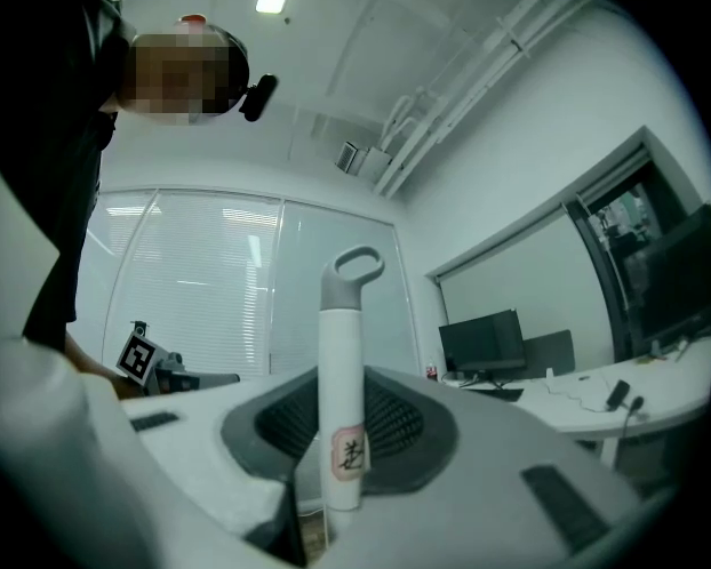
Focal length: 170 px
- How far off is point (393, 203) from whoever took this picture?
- Approx. 76.8 in
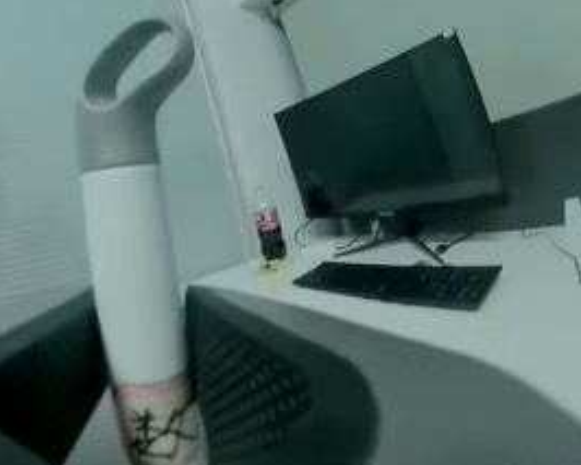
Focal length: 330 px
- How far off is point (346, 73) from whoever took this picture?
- Approx. 45.4 in
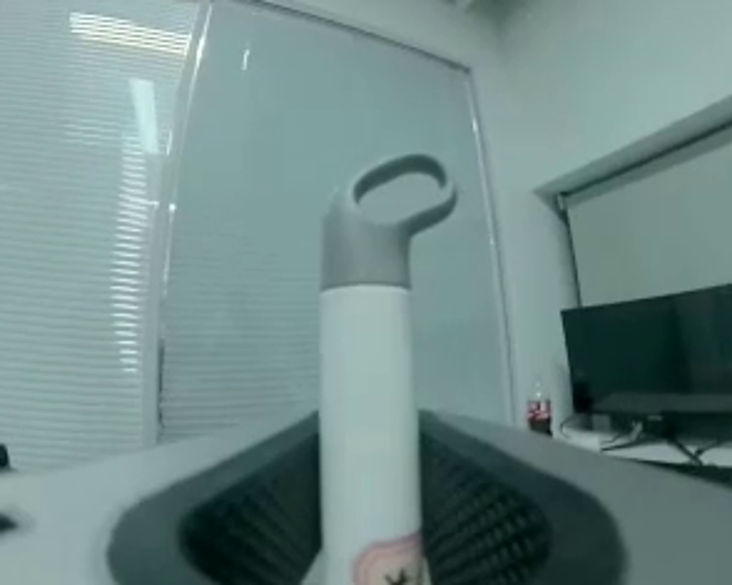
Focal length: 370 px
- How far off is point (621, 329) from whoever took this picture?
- Approx. 40.2 in
